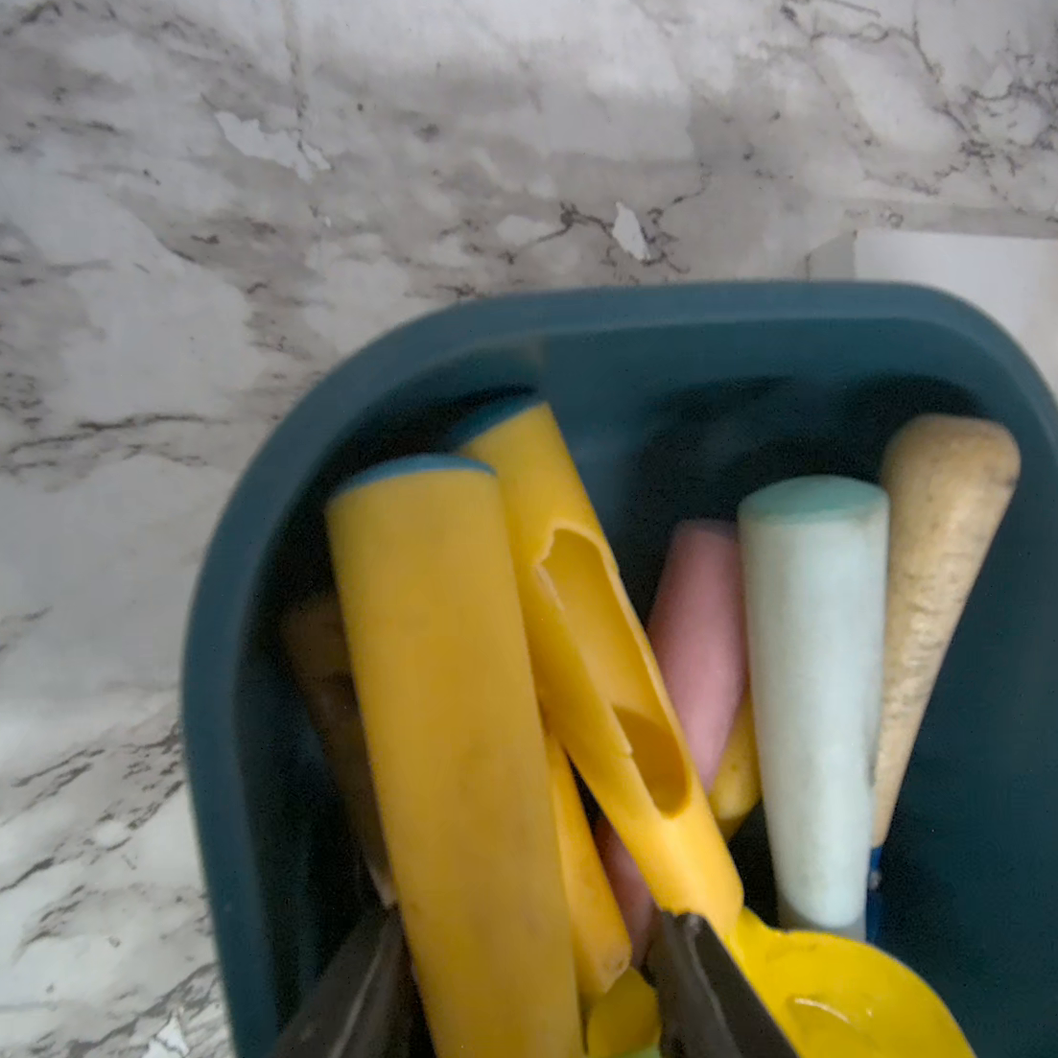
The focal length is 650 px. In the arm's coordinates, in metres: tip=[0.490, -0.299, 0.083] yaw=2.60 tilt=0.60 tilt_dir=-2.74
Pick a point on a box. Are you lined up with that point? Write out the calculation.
Box: at (1036, 689)
Going straight down, the gripper lands at: (430, 805)
Error right in the picture ≈ 0.118 m
Error up in the picture ≈ 0.028 m
Picture right, in the arm's axes = (cos(yaw), sin(yaw)) = (cos(2.60), sin(2.60)) = (-0.857, 0.516)
Picture up, in the arm's axes = (-sin(yaw), cos(yaw)) = (-0.516, -0.857)
Move = error right × picture right + error up × picture up = 0.118 × (-0.857, 0.516) + 0.028 × (-0.516, -0.857) = (-0.116, 0.037) m
Goal = tip + move = (0.490, -0.299) + (-0.116, 0.037) = (0.374, -0.262) m
Distance to move = √((-0.116)² + 0.037²) = 0.122 m
Lined up (within 0.02 m)? 0.122 ≥ 0.02, so no
